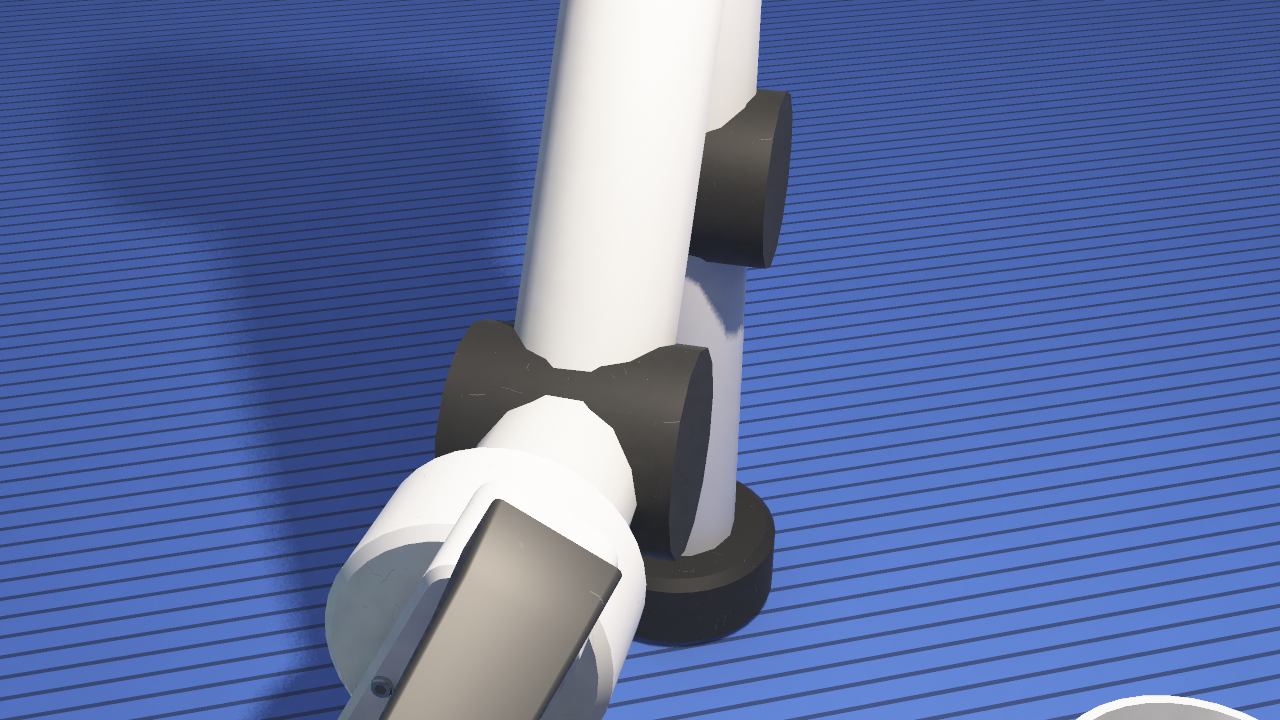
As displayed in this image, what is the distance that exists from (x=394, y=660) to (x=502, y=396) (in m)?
0.130

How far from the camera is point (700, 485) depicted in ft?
1.579

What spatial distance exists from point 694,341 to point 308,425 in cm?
27.2

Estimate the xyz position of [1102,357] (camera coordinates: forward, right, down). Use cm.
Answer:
(81.8, 25.0, -0.1)

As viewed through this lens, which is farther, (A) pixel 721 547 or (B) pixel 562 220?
(A) pixel 721 547

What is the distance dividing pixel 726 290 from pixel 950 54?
69.0cm

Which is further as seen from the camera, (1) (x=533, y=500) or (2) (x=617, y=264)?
(2) (x=617, y=264)

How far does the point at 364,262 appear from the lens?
90.1 centimetres

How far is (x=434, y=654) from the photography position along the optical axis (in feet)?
0.858

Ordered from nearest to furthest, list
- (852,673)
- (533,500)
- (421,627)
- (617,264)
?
(421,627)
(533,500)
(617,264)
(852,673)

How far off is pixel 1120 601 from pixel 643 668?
0.691 feet

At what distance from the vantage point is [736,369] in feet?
1.935

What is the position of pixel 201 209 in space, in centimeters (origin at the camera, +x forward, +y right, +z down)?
(95.8, -27.8, -9.5)

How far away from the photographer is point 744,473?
28.73 inches

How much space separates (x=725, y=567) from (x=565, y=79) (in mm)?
249

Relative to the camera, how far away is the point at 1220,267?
0.902 metres

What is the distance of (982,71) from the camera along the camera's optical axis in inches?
45.47

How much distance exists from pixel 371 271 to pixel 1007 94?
50.7cm

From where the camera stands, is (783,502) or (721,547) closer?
(721,547)

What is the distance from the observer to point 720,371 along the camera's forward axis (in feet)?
1.905

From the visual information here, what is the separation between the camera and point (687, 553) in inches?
24.57

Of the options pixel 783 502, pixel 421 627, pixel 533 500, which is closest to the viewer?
pixel 421 627

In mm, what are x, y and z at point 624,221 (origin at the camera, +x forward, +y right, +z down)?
(437, -4, -40)
